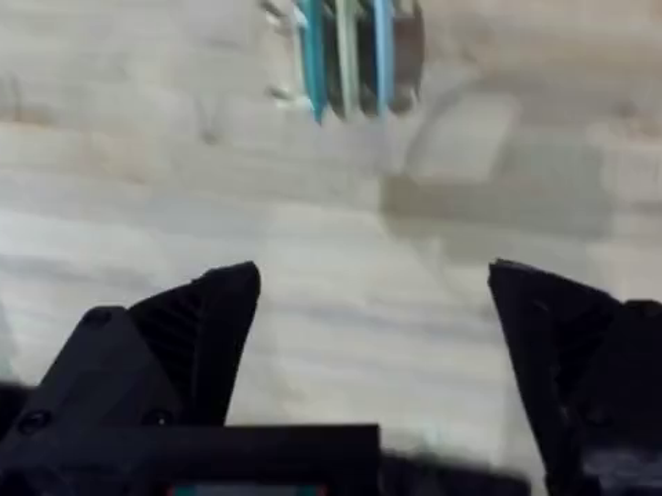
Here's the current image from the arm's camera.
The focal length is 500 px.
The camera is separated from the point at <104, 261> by 54.5 cm.
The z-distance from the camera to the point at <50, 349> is 58.4 cm.
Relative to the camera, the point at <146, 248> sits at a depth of 53.2 cm.
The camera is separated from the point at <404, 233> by 47.4 cm.
